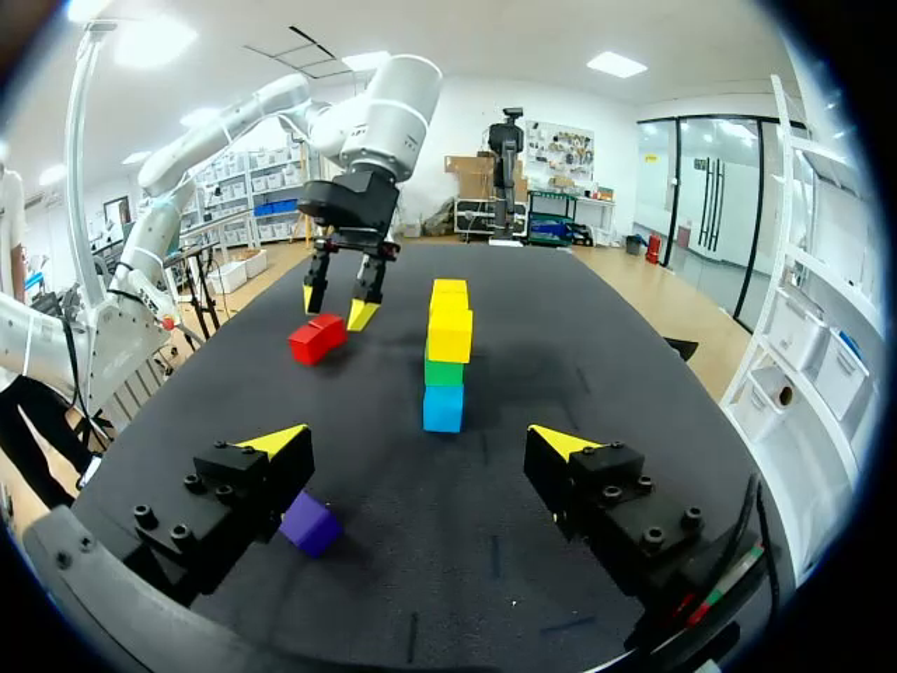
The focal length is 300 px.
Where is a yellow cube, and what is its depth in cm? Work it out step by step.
Position in the image: (450, 330)
Opposite edges: (448, 360), (451, 308)
Apparent size = √((451 − 448)² + (360 − 308)²) = 52 px
True size ≈ 3.8 cm
Depth = focal length × true size / apparent size = 300 × 3.8 / 52 = 21.9 cm
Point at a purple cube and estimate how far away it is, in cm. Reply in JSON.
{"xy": [310, 526], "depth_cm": 12.7}
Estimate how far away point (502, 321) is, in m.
0.393
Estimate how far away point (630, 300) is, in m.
2.262
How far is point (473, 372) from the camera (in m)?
0.300
